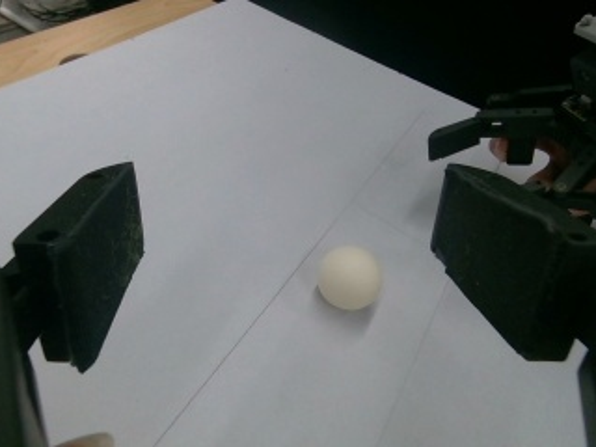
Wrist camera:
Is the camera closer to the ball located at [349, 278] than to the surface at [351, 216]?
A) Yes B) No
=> A)
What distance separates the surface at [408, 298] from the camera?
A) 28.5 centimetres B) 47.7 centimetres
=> A)
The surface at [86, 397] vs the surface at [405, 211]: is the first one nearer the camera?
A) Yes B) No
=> A)
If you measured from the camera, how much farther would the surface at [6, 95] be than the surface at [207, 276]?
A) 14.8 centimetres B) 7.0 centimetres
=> B)
